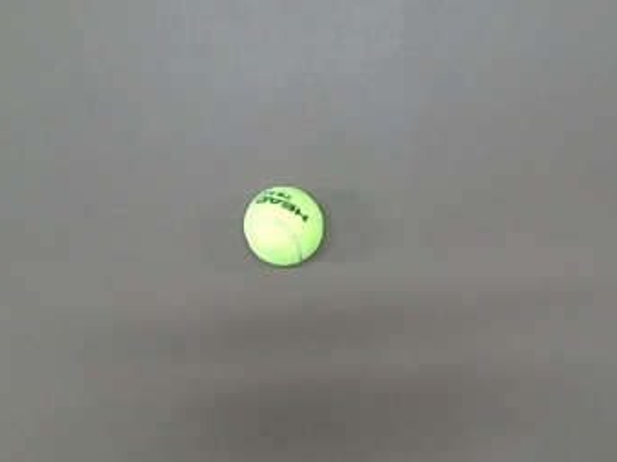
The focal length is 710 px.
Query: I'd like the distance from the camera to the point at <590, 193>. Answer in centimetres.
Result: around 61.1 cm
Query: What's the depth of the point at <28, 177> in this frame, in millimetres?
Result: around 632 mm
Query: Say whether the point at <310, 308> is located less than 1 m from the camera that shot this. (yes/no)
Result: yes
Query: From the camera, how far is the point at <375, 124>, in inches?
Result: around 24.1 in
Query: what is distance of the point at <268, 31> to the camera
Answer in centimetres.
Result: around 60.5 cm
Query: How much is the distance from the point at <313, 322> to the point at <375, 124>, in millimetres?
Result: around 185 mm
